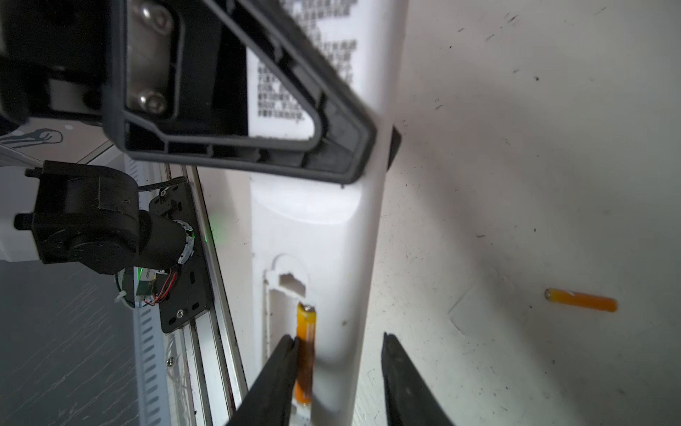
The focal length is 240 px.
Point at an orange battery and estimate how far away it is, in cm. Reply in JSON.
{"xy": [306, 311], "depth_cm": 8.7}
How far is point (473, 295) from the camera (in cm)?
22.5
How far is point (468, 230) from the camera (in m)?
0.24
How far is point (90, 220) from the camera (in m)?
0.21
